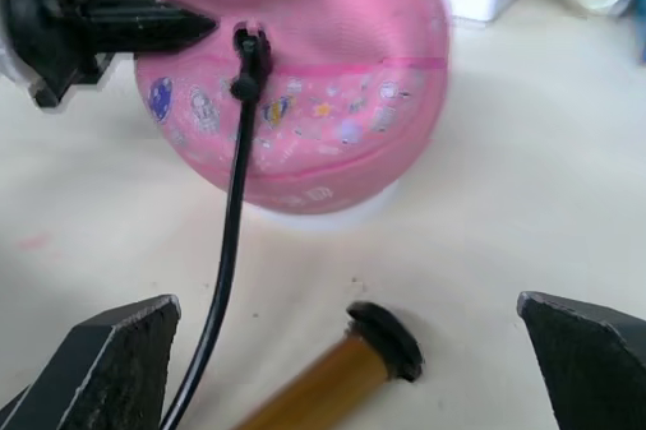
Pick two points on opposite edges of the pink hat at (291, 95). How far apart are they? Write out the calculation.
Actual span ≈ 16.5 cm
Opposite edges: (142, 95), (444, 95)
Span in pixels = 444 - 142 = 302 px
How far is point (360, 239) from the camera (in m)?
0.310
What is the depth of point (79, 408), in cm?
6.2
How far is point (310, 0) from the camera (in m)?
0.226
